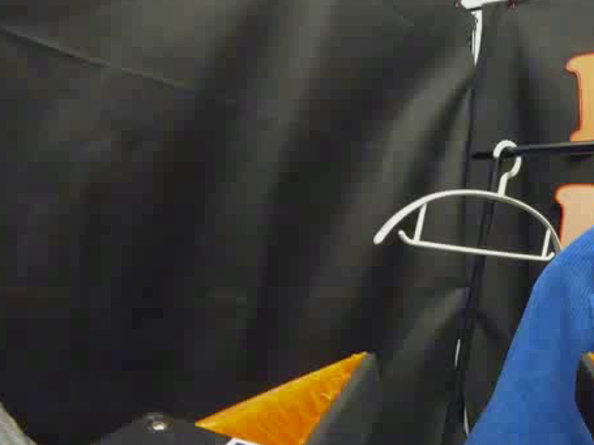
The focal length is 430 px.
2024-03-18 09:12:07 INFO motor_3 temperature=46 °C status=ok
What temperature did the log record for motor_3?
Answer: The log recorded 46 °C for motor_3.
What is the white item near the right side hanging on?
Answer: The white hanger is hooked on a thin black rod.
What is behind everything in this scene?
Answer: A dark, black sheet-like backdrop
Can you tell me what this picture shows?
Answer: A white hanger hangs on a black rod in front of a dark backdrop, with blue fabric at the right and orange and black gripper parts along the bottom edge.
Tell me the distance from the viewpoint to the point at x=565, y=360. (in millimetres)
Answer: Around 303 millimeters.
